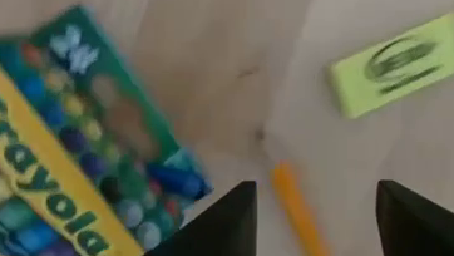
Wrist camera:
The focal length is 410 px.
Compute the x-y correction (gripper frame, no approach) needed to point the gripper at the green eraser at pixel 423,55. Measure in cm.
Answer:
right 3.9 cm; up 3.0 cm
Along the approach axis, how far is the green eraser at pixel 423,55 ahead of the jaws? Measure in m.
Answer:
0.040 m
